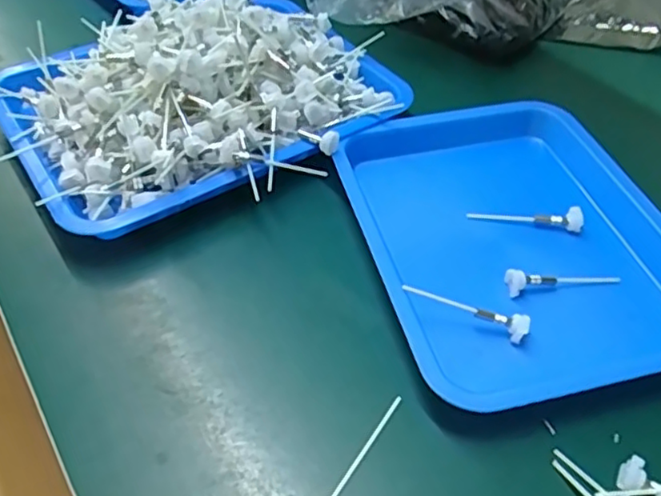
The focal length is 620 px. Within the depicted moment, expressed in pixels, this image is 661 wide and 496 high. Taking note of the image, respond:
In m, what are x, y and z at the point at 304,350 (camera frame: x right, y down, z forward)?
(-0.018, 0.069, 0.419)

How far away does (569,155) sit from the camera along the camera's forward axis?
55.6 cm

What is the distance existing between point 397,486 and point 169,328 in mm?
184

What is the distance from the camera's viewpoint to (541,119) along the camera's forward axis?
0.574m

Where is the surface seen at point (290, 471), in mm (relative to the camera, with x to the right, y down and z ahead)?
(-23, 129, 359)

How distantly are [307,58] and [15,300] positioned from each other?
32.2cm

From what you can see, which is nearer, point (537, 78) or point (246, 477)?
point (246, 477)

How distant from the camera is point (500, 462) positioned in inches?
14.34

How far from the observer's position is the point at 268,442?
0.371 m

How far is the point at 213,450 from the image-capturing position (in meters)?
0.366

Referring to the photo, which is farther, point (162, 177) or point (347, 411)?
point (162, 177)

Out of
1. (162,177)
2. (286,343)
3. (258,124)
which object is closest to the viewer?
(286,343)

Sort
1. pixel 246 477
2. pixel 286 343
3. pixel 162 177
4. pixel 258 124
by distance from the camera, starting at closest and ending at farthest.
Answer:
pixel 246 477 → pixel 286 343 → pixel 162 177 → pixel 258 124

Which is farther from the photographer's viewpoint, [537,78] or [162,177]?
[537,78]

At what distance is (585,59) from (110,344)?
1.974 ft

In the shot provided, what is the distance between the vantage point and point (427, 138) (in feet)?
1.855

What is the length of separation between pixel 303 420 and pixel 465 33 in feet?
1.619

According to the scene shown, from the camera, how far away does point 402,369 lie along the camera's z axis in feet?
1.335

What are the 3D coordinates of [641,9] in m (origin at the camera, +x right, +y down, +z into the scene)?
(0.387, -0.297, 0.772)

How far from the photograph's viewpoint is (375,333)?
1.414ft

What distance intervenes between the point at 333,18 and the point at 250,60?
0.593 ft

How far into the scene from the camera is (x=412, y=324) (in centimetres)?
40.9

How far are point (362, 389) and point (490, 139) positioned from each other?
0.966 ft
